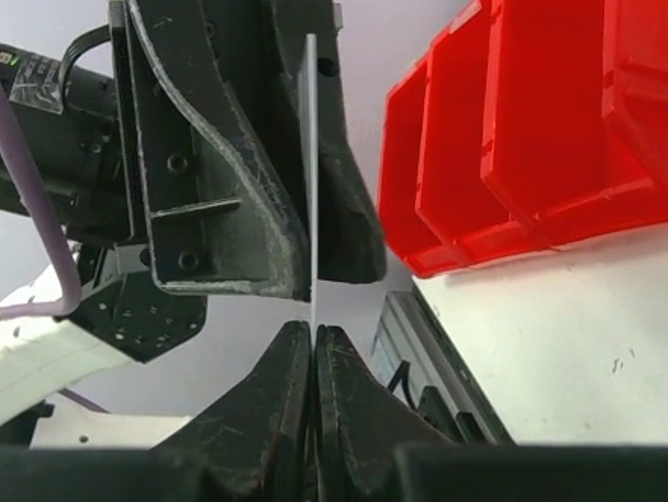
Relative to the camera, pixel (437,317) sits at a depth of 26.4 inches.
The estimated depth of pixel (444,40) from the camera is 19.9 inches.
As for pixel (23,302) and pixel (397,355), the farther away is pixel (397,355).
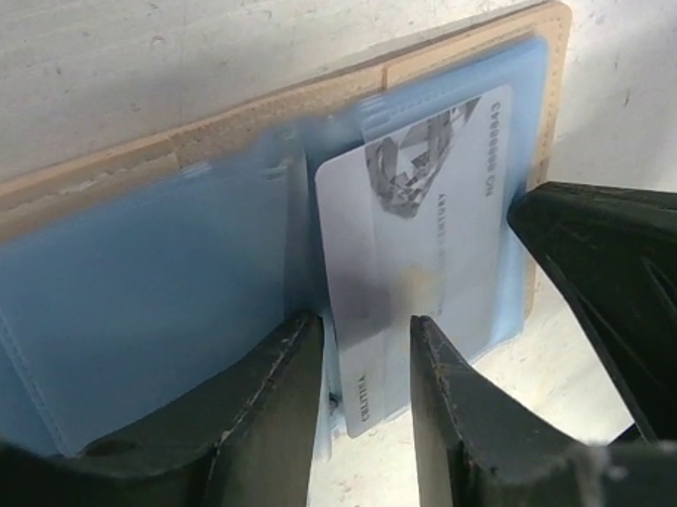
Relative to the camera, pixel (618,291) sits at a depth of 6.0 inches.
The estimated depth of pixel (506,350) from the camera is 8.7 inches.
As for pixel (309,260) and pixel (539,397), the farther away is pixel (539,397).
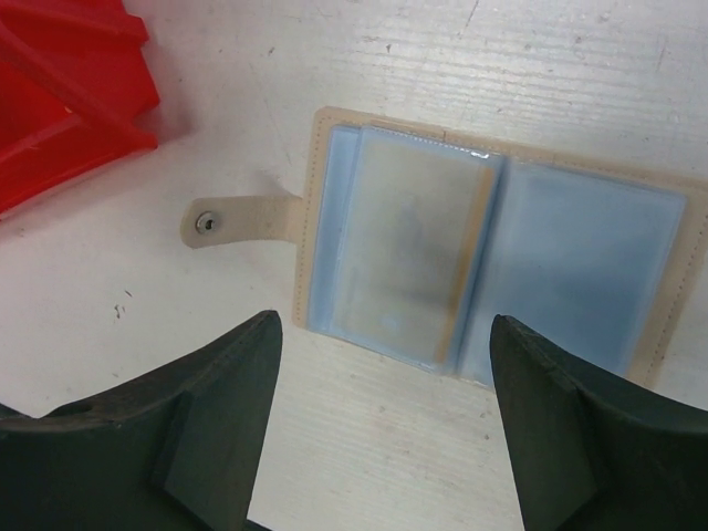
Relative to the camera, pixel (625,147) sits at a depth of 6.5 inches.
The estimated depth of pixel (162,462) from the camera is 2.9 inches.
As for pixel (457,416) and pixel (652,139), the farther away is pixel (457,416).
